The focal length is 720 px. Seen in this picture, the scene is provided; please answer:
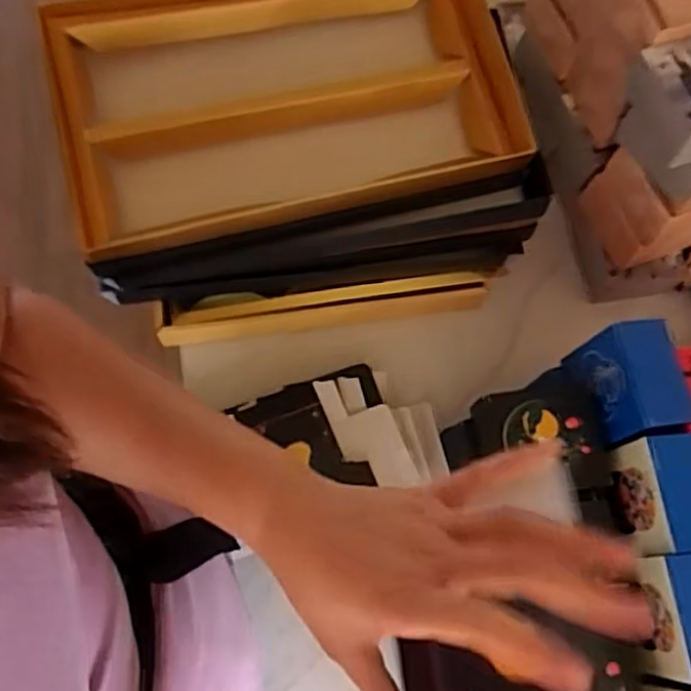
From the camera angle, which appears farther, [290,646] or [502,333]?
[502,333]

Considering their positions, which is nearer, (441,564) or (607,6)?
(441,564)

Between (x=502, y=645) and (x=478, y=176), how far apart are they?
42.0 centimetres

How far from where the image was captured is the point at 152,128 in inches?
23.81

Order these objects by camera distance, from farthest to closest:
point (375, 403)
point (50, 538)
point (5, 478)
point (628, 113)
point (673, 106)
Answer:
point (375, 403)
point (628, 113)
point (673, 106)
point (50, 538)
point (5, 478)

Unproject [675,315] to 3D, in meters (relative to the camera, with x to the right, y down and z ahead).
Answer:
(0.333, -0.030, 0.764)

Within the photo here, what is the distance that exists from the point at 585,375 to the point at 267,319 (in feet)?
0.97

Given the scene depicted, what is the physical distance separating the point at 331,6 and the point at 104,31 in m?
0.21

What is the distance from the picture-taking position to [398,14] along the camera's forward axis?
0.69 metres

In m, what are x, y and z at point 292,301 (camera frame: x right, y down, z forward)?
(-0.055, -0.044, 0.718)

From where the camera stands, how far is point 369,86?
641 millimetres

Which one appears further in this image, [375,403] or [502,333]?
[502,333]

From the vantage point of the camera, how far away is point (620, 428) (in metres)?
0.59

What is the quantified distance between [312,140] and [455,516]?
424 mm

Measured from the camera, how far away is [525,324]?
0.79 metres

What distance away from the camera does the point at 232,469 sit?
1.220 feet

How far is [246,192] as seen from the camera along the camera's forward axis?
0.68 metres

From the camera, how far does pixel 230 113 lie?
2.009 feet

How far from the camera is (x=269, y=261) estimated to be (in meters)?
0.66

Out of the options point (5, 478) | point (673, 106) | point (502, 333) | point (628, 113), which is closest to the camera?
point (5, 478)

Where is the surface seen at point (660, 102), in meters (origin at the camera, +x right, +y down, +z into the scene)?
(0.244, -0.190, 0.589)

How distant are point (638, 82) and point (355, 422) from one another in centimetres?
37.8

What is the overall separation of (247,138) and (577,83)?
32.4cm
